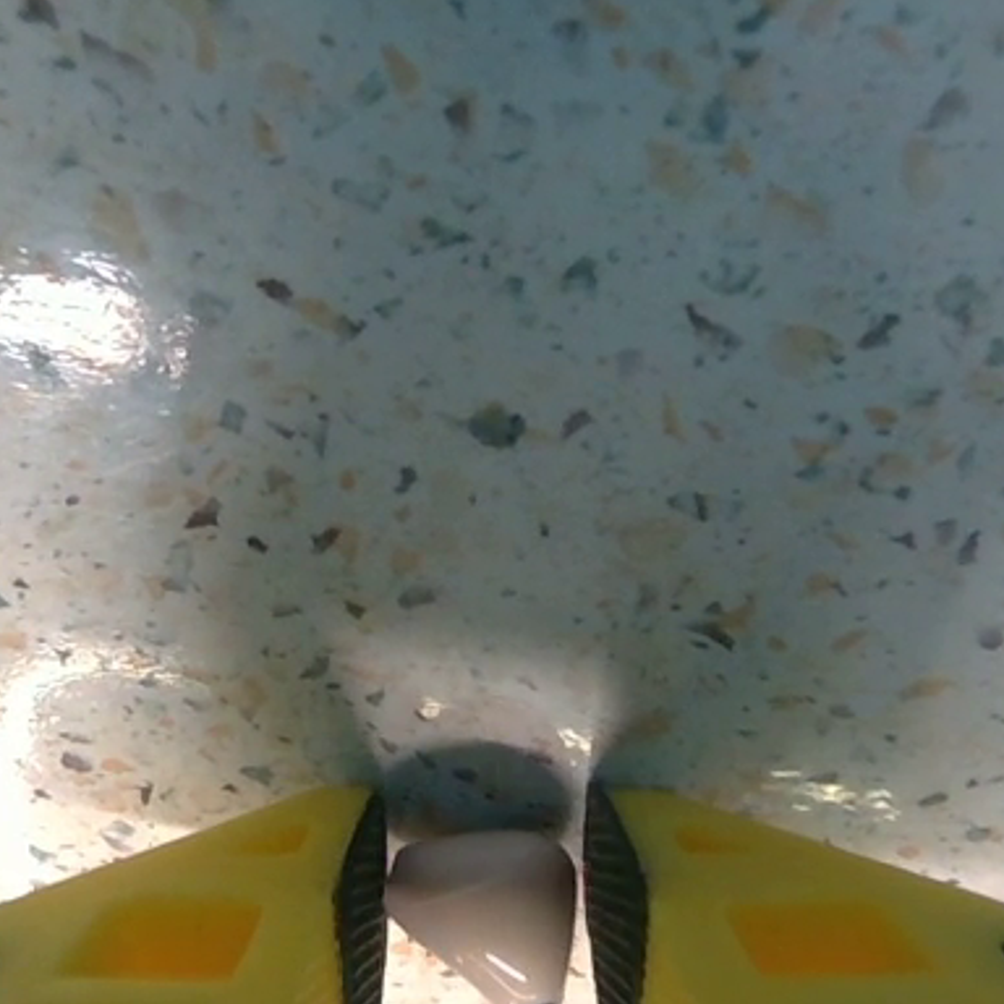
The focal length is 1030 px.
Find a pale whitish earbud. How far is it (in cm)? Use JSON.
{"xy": [482, 900], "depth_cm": 8.4}
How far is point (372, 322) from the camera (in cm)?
6.6
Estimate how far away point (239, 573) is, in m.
0.08
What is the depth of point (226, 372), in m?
0.07
